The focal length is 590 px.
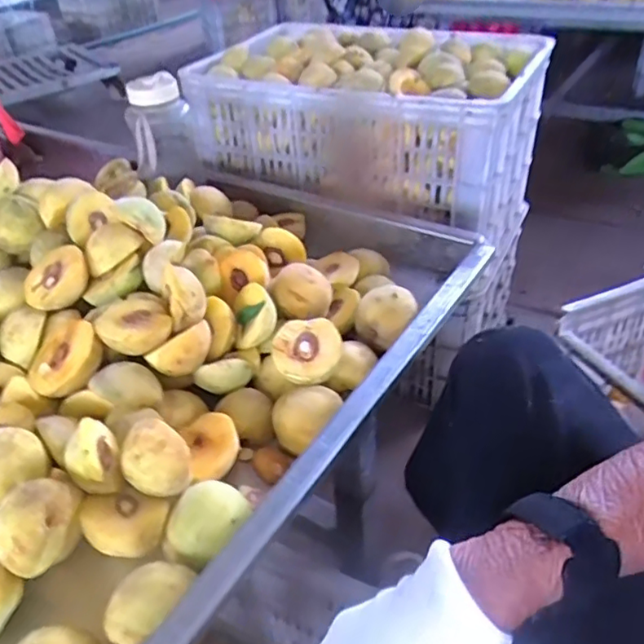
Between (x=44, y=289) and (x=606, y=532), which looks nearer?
(x=606, y=532)

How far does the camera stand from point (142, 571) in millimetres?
399

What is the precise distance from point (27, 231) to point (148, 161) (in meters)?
0.192

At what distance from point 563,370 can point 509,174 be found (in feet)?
1.911

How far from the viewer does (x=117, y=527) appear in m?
0.430

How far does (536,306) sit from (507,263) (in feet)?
0.872

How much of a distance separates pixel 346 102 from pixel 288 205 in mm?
157

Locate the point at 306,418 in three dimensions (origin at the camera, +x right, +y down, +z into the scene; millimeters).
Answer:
(-13, 82, 504)

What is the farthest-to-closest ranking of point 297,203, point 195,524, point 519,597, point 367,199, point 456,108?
point 367,199, point 297,203, point 456,108, point 195,524, point 519,597

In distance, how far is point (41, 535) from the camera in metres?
0.399

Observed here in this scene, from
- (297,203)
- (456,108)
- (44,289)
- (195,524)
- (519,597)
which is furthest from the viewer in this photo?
(297,203)

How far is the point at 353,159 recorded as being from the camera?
0.871 metres

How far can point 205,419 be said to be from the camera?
522 mm

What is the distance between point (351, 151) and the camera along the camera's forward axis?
85.7cm

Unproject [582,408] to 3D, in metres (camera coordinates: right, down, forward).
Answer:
(0.194, 0.065, 0.440)

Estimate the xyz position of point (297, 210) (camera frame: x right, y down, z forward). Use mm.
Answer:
(-34, -158, 837)

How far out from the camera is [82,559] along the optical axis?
466mm

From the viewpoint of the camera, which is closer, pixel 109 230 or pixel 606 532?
pixel 606 532

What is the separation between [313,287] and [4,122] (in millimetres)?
617

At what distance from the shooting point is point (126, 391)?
1.633ft

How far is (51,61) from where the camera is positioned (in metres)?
2.499

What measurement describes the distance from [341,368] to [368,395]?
0.236 ft

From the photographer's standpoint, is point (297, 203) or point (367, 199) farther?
point (367, 199)
